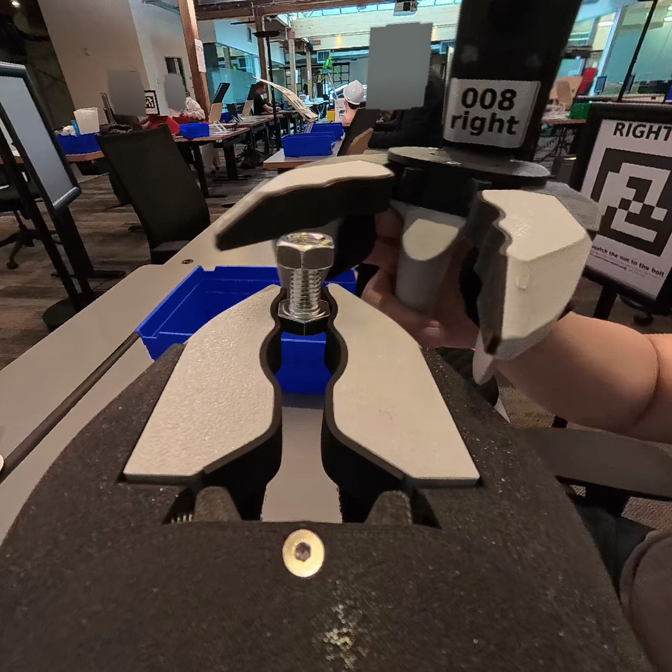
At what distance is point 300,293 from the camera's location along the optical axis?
4.07 inches

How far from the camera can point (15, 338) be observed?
1.765 metres

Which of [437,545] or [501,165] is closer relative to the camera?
[437,545]

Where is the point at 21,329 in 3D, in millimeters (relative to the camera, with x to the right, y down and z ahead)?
(-1815, -37, 1833)

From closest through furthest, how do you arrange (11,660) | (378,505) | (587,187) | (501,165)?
(11,660), (378,505), (501,165), (587,187)

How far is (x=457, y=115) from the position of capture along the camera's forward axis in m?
0.175

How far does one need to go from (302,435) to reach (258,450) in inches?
14.86

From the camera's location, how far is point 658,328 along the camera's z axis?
186.5 cm

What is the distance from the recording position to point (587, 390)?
1.027ft

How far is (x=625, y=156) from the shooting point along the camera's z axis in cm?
61.0

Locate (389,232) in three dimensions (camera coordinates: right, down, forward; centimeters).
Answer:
(2.7, -5.5, 18.2)

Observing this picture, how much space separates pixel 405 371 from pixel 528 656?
5.3 cm

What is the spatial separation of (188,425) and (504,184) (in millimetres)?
149

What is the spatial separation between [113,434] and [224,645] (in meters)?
0.044

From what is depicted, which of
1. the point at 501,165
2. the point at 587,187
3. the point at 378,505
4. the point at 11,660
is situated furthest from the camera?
the point at 587,187

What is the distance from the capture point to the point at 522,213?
4.32 inches

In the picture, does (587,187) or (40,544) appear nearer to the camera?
(40,544)

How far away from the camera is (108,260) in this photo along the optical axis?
2.582 m

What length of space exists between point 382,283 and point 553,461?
49.1cm

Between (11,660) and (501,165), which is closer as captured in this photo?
(11,660)

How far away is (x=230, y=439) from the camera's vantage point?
6.9 cm

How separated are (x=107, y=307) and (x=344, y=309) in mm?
748

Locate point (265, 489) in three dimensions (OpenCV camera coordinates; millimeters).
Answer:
(-78, 161, 376)
